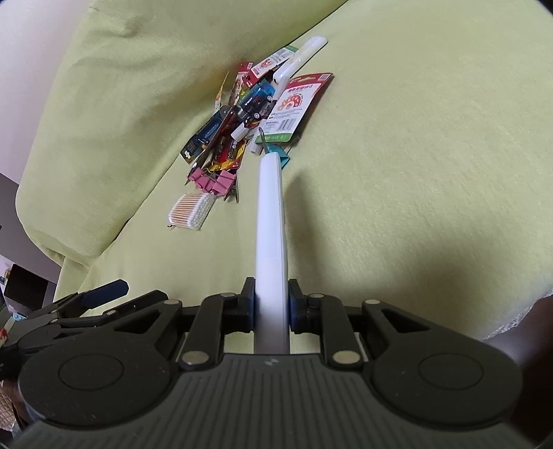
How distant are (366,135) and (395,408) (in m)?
0.208

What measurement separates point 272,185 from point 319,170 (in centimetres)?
8.3

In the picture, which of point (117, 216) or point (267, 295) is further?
point (117, 216)

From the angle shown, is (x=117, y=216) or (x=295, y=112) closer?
(x=295, y=112)

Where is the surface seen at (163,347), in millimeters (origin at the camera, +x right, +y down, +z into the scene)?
(-31, 37, 62)

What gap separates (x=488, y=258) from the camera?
10.8 cm

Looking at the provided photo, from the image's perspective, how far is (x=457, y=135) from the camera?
0.476ft

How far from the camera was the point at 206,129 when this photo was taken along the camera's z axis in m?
0.430

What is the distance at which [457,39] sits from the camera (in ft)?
0.530

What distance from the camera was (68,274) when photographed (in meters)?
0.726

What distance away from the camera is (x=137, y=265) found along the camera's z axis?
45.1 cm

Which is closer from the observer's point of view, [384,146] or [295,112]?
[384,146]

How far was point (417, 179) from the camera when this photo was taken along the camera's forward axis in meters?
0.160

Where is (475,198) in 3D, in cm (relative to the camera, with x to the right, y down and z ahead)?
(13.0, -1.3, 12.6)

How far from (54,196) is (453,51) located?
0.947m

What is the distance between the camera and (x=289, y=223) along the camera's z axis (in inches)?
8.93

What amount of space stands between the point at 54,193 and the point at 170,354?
32.02 inches

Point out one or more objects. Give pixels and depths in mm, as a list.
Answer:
- white remote (271, 221): 141 mm
